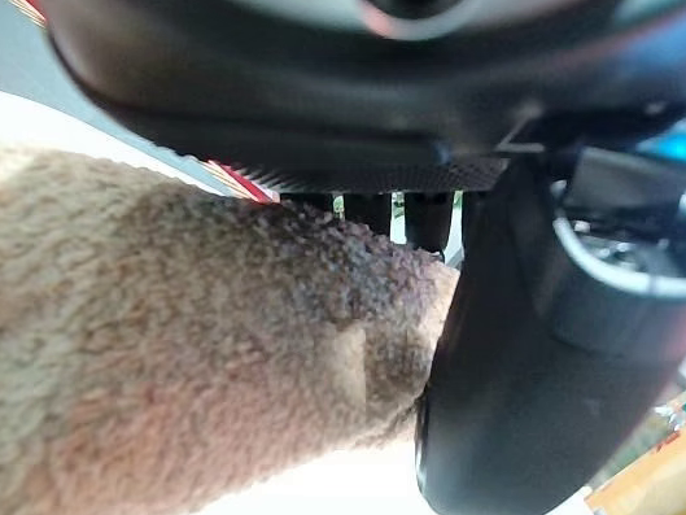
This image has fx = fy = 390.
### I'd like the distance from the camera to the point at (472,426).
About 6.2 centimetres.

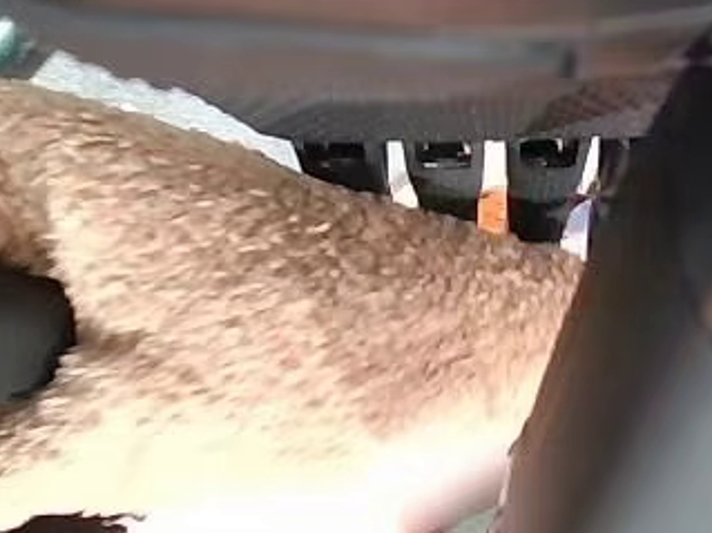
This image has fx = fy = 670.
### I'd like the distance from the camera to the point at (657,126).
About 5.9 centimetres.

